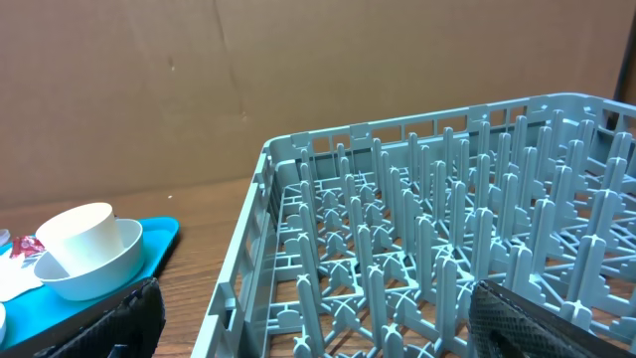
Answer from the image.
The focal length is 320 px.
Of the pair pixel (x=616, y=111) and pixel (x=297, y=305), the one farther out is pixel (x=616, y=111).
The range from the camera to pixel (x=554, y=239) is 34 centimetres.
Of pixel (x=570, y=295) and pixel (x=350, y=67), the one sitting further away is pixel (x=350, y=67).
The estimated distance from pixel (x=554, y=239) to pixel (x=350, y=67) is 39 centimetres.
